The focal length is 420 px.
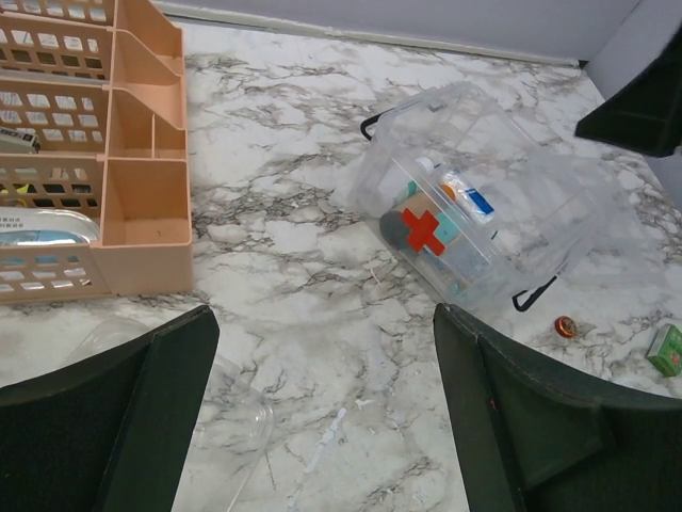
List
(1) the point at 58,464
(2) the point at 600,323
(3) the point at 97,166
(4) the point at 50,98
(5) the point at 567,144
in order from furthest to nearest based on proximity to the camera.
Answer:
(5) the point at 567,144
(2) the point at 600,323
(4) the point at 50,98
(3) the point at 97,166
(1) the point at 58,464

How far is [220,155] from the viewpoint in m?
0.473

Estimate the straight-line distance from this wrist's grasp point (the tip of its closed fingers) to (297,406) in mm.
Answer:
248

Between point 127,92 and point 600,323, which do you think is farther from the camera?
point 600,323

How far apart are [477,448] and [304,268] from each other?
0.341 m

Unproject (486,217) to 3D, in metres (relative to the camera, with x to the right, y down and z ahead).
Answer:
(0.170, -0.053, 0.500)

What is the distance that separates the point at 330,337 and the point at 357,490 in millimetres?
134

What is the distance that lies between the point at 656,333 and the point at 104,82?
71.9 centimetres

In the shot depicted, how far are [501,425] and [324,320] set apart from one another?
33.0 cm

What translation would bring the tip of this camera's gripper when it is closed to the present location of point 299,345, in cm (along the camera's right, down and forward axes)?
(-3.5, 6.0, 24.6)

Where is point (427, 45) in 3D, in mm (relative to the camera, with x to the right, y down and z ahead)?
(140, -365, 700)

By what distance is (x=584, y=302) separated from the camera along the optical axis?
52.3 cm

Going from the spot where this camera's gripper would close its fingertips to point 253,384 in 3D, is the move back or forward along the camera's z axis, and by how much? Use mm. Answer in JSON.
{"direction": "forward", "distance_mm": 218}

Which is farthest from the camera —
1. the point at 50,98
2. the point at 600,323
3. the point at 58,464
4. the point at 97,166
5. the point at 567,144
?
the point at 567,144

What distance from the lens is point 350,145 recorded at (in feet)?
1.765

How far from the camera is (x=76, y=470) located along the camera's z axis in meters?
0.070

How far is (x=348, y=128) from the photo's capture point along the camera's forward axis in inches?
21.71

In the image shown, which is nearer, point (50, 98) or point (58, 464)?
point (58, 464)

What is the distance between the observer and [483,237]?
35.9cm

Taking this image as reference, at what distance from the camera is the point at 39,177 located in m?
0.335

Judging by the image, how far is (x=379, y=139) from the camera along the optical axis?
0.388 m

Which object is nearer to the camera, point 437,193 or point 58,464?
point 58,464

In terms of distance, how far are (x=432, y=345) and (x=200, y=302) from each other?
0.235 metres

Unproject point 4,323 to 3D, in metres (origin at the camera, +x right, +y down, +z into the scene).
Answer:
(-0.275, 0.050, 0.334)

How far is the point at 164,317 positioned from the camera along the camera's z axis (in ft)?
1.222

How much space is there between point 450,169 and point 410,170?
16.6 centimetres

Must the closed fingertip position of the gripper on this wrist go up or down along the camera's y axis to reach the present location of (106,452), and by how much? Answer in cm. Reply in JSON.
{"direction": "down", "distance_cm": 1.8}
